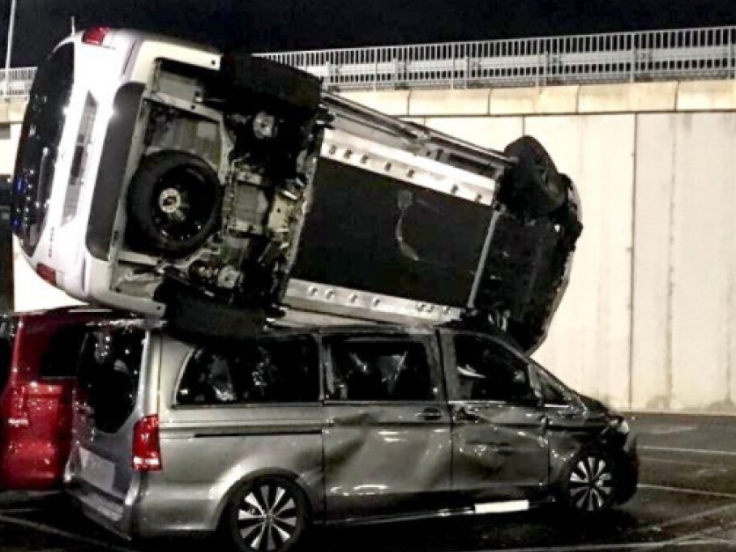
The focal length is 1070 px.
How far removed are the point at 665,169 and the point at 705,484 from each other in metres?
6.39

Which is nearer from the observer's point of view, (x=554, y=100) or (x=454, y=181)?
(x=454, y=181)

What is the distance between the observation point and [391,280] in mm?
7840

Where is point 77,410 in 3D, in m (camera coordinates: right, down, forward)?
(-1.99, 0.92, 7.23)

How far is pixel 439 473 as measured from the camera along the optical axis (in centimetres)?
701

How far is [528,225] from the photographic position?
8.40m

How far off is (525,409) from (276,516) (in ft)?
6.34

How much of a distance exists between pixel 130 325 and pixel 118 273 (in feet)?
1.26

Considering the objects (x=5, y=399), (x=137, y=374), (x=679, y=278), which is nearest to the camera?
(x=137, y=374)

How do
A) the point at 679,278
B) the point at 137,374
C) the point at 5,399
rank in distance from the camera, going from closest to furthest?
the point at 137,374 < the point at 5,399 < the point at 679,278

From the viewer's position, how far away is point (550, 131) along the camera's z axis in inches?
613

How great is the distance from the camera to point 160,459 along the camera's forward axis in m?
6.21

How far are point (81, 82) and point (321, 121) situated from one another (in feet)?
5.16

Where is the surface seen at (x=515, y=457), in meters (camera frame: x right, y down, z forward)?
(1.01, 1.24, 7.30)

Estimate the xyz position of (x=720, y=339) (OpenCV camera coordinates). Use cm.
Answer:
(469, 84, 1440)

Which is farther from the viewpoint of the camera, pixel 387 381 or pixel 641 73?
pixel 641 73

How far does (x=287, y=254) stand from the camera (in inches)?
287

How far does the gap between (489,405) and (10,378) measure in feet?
11.5

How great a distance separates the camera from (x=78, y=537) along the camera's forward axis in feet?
24.2

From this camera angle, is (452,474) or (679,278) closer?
(452,474)

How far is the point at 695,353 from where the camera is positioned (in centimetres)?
1449

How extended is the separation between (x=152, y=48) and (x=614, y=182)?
9915 millimetres

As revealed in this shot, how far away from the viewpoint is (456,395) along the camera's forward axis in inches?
282
